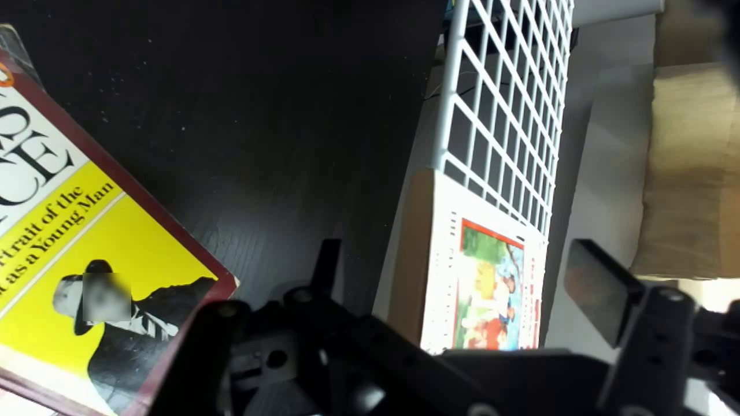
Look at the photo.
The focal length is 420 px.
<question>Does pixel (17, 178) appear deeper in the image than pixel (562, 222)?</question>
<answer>no</answer>
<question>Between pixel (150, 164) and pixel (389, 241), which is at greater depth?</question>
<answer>pixel (389, 241)</answer>
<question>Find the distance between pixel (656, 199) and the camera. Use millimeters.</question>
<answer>558</answer>
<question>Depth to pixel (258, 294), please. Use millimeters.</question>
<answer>346</answer>
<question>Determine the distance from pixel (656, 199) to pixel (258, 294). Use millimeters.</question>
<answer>519</answer>
